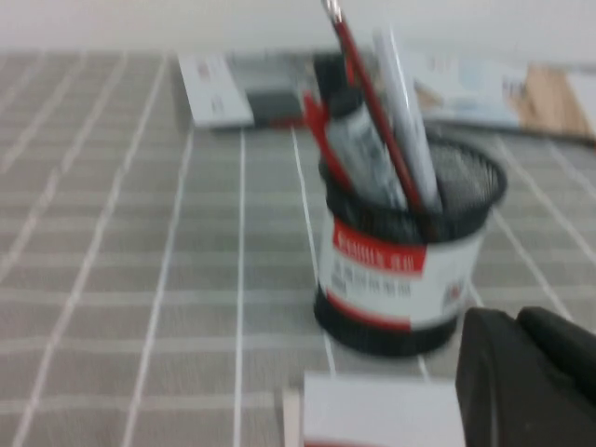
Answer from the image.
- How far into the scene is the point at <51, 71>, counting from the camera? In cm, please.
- 65.5 centimetres
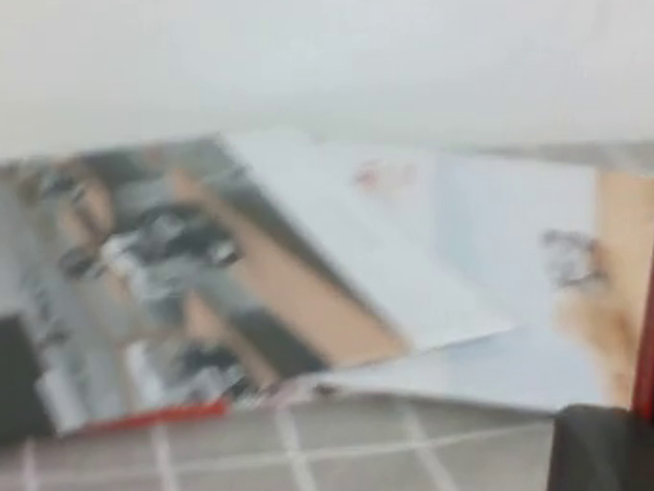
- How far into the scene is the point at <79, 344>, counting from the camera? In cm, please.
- 43.8 centimetres
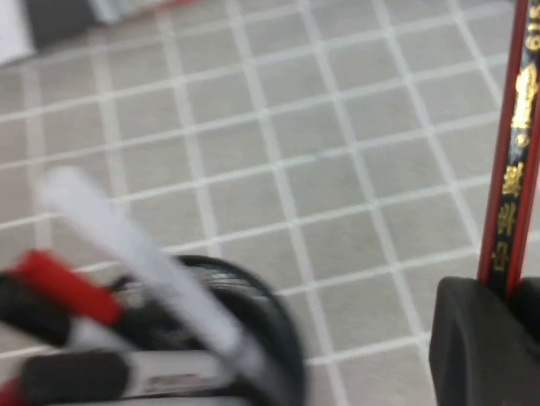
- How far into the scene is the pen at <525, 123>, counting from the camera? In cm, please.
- 9.8 centimetres
